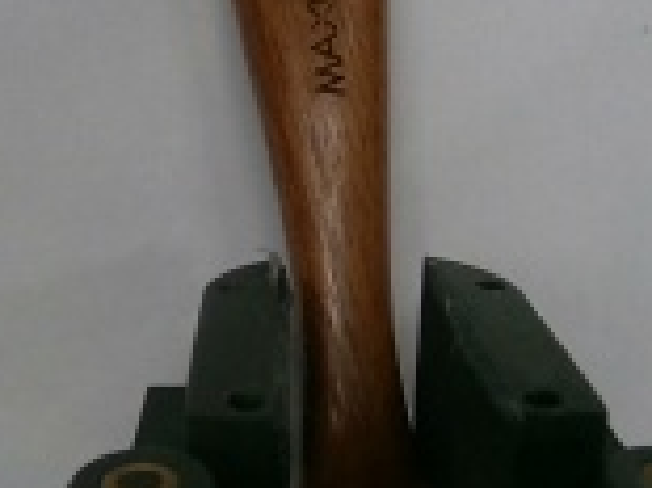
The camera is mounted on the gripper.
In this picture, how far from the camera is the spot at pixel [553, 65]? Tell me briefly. The distance between the lens and the spot at pixel [553, 65] is 0.132 meters.
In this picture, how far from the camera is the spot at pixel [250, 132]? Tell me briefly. The distance between the lens and the spot at pixel [250, 132] is 0.124 meters.
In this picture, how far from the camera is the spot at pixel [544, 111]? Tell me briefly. The distance between the lens and the spot at pixel [544, 111] is 0.130 meters.
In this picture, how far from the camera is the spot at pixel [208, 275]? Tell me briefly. The distance between the lens and the spot at pixel [208, 275] is 0.119 meters.
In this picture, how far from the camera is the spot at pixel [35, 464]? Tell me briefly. The distance between the lens and the spot at pixel [35, 464] is 0.111 meters.
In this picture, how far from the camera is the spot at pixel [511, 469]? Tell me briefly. The distance between the lens and the spot at pixel [511, 469] is 0.073 meters.
